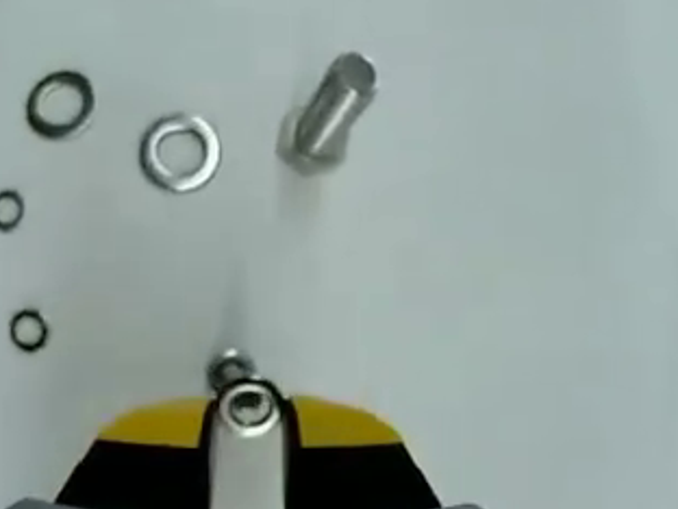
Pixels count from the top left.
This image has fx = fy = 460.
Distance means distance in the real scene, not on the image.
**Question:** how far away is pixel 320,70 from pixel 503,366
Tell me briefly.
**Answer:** Best guess: 7.0 inches.

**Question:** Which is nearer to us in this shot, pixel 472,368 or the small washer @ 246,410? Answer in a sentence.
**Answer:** It's the small washer @ 246,410.

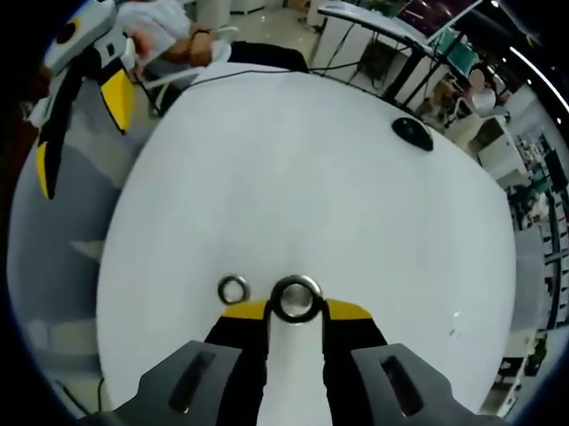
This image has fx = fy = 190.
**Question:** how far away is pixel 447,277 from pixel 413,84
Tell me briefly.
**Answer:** Best guess: 84.9 inches.

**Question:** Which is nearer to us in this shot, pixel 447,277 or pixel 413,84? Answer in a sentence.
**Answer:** It's pixel 447,277.

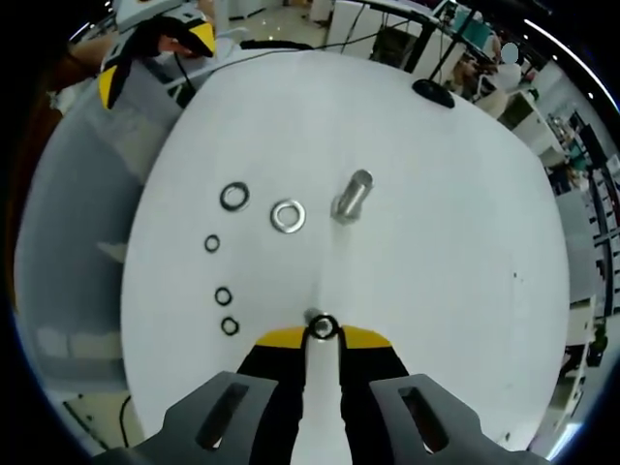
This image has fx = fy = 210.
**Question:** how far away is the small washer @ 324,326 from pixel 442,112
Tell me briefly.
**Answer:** Best guess: 17.6 inches.

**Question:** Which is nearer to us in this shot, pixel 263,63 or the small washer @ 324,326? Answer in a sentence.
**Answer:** It's the small washer @ 324,326.

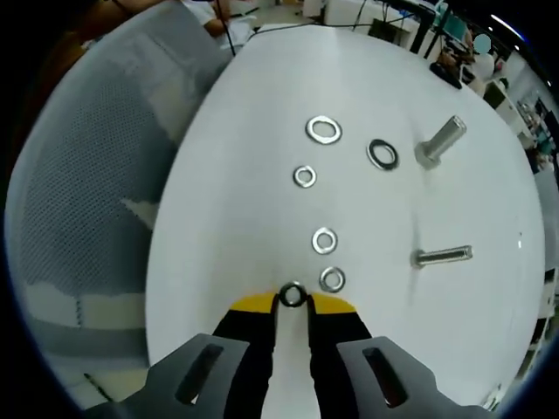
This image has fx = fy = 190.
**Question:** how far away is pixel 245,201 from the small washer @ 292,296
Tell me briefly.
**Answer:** Best guess: 3.1 inches.

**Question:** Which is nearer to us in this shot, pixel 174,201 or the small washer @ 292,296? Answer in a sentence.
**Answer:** It's the small washer @ 292,296.

